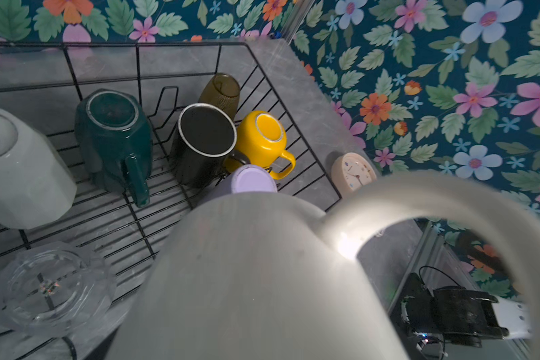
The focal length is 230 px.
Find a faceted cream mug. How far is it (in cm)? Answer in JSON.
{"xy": [1, 165], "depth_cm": 18.6}
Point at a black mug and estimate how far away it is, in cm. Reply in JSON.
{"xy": [202, 140], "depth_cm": 29.3}
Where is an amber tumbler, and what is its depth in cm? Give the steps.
Position in the image: (221, 89)
Edge pixels: (207, 84), (238, 102)
Size in pixels = sqrt((238 - 207)**2 + (102 - 84)**2) = 36 px
Actual size ~ 5.7 cm
Depth = focal length * actual size / size in pixels = 230 * 5.7 / 36 = 36.4 cm
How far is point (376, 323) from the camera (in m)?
0.060
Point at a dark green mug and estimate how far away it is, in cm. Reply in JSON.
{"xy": [112, 133], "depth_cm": 23.4}
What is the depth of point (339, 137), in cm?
65.5
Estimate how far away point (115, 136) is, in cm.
23.7
